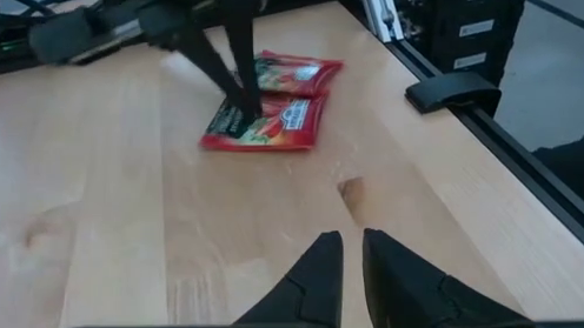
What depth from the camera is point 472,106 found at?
0.802ft

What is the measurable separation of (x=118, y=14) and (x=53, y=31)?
3.4 centimetres

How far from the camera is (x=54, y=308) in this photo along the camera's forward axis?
177mm

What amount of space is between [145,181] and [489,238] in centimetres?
19.1

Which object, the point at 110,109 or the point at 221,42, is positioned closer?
the point at 110,109

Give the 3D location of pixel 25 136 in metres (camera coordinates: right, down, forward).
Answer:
(-0.193, -0.019, 0.286)

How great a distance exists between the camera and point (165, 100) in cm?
29.7

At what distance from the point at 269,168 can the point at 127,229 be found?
8.3 centimetres

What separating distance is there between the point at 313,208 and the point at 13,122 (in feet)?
0.831

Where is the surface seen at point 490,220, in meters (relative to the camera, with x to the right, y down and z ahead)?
(0.096, 0.027, 0.178)

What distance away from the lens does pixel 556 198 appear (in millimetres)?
184

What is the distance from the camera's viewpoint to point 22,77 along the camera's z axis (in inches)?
14.16

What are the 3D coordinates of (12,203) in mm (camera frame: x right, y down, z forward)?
(-166, 24, 234)

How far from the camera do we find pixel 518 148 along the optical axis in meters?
0.211

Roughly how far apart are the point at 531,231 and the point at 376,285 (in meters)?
0.125

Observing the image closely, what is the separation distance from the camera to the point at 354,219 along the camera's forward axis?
190 millimetres

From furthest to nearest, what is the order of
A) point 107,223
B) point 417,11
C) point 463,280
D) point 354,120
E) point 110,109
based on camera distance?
point 417,11
point 110,109
point 354,120
point 107,223
point 463,280

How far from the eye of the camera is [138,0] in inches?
8.62

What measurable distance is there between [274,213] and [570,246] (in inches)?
5.49

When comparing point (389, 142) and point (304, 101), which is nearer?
point (389, 142)

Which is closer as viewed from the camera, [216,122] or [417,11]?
[216,122]

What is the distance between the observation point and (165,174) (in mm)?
235

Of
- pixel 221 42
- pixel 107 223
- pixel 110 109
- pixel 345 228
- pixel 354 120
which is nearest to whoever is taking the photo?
pixel 345 228
